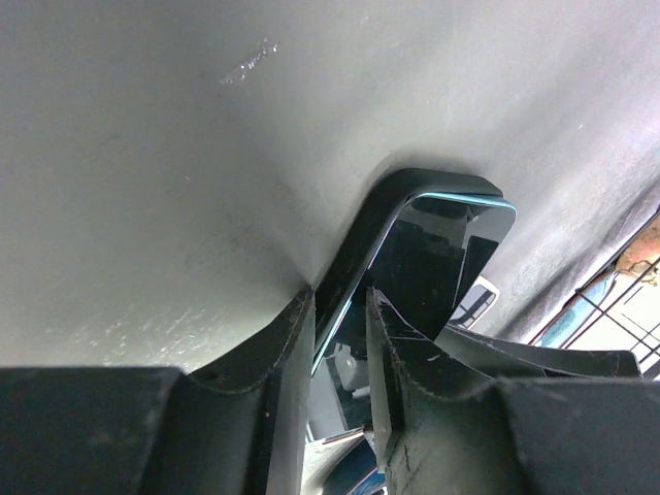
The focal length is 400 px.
Question: Judge whether pixel [644, 215] lies more than 0.3 meters away from the camera. Answer yes or no.
Answer: yes

Question: Next: pixel [460, 291] or pixel [333, 102], which is closer to the camera?
Answer: Going with pixel [333, 102].

Question: Which is farther out, pixel [406, 89] or pixel [73, 265]?
Answer: Pixel [406, 89], it's more distant.

Question: distance from camera to pixel [365, 96]?
Answer: Close to 0.104 meters.

Question: Give me the range from the camera to pixel [167, 55].
Answer: Depth: 0.070 meters.

